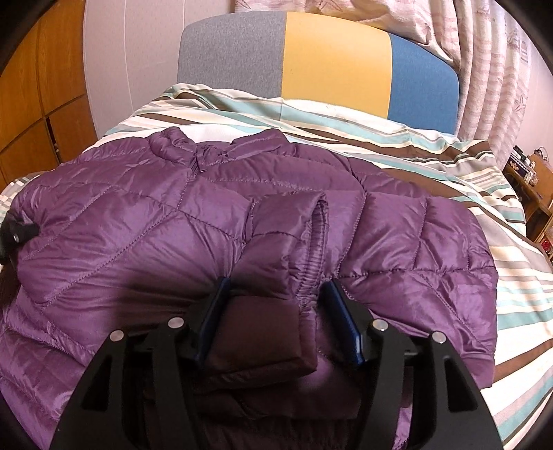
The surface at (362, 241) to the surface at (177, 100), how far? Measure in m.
They're about 0.63 metres apart.

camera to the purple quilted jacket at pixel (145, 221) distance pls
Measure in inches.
It's 5 inches away.

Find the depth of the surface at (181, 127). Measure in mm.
About 317 millimetres from the camera.

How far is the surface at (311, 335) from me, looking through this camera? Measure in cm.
It's roughly 8 centimetres from the lens.

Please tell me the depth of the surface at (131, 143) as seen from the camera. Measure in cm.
Depth: 21 centimetres.

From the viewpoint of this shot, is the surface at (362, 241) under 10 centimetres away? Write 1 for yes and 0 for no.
0

